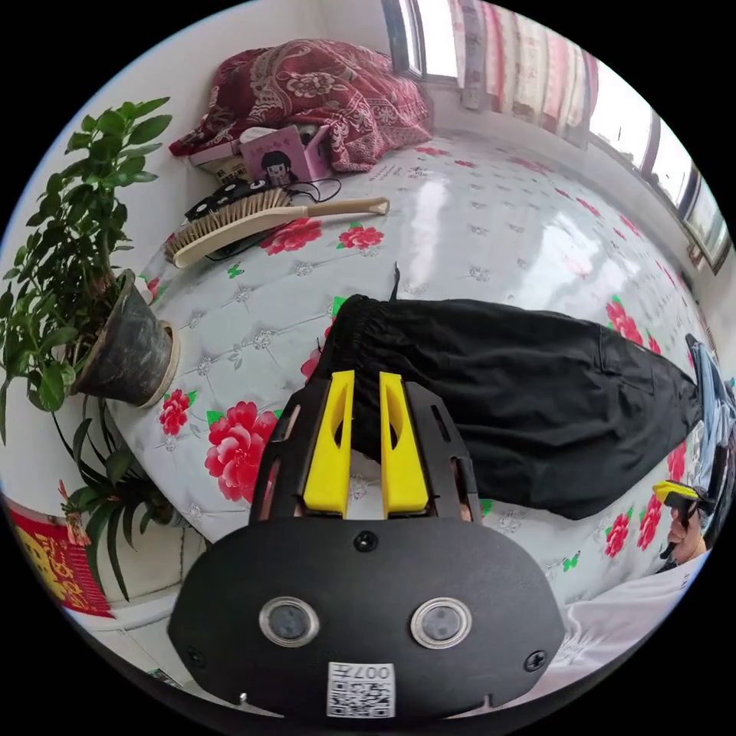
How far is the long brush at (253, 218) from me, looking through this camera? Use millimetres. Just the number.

332

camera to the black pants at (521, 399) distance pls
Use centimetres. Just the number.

22.0

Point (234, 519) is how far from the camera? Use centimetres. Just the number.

20.3

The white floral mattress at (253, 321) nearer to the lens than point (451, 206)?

yes

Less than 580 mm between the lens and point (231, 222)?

yes

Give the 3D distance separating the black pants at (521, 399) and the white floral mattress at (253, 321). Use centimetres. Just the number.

39.6

